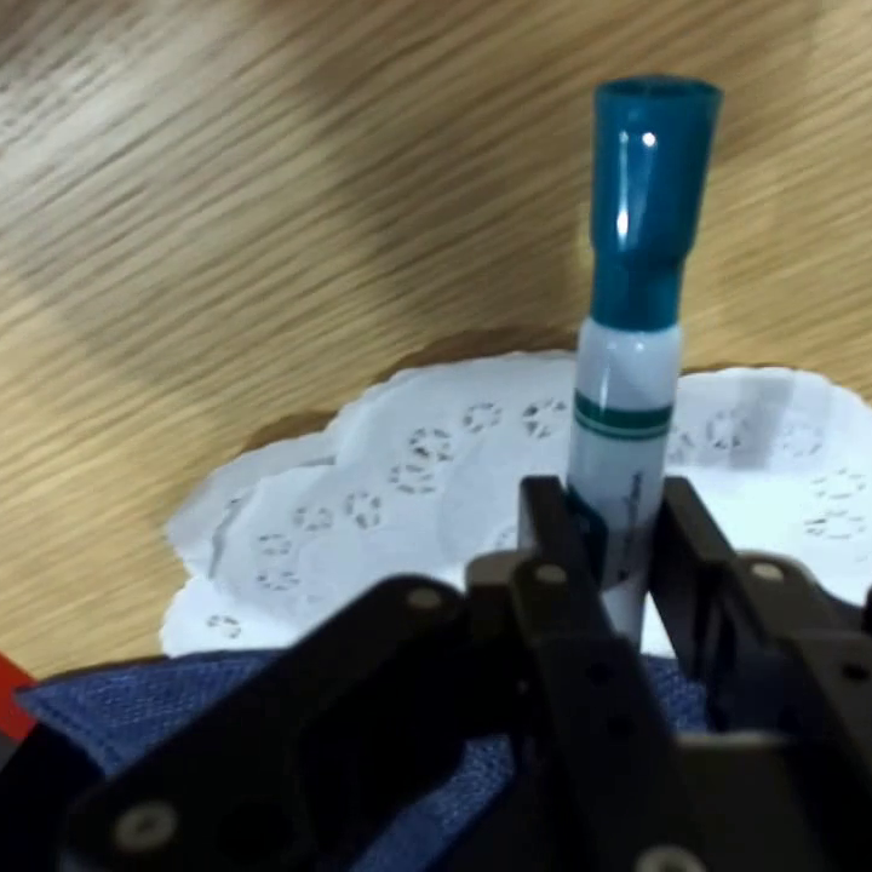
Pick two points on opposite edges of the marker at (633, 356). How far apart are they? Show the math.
Actual span ≈ 1.6 cm
Edges: (579, 348), (679, 363)
Apparent span = √((679 − 579)² + (363 − 348)²) = 101 px
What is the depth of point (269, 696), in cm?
10.0
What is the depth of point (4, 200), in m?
0.212
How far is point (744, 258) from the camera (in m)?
0.202
